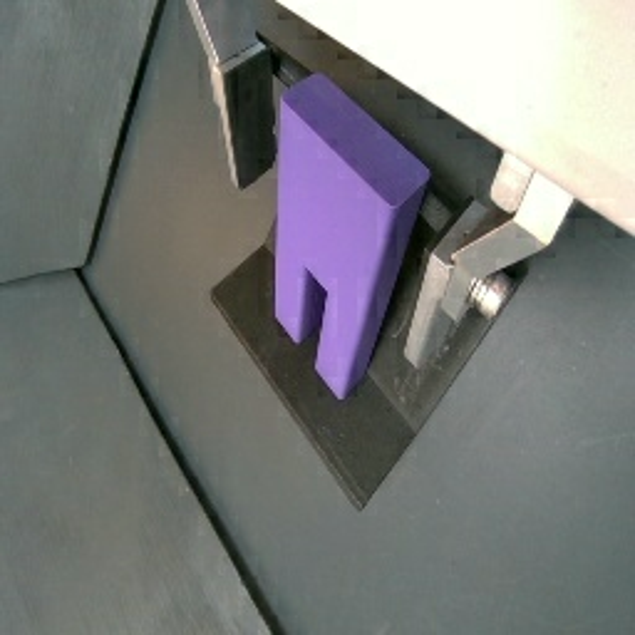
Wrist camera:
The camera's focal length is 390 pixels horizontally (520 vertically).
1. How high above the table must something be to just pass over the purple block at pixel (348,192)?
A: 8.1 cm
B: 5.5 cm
A
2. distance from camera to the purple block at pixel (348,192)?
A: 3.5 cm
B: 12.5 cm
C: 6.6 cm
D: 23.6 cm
B
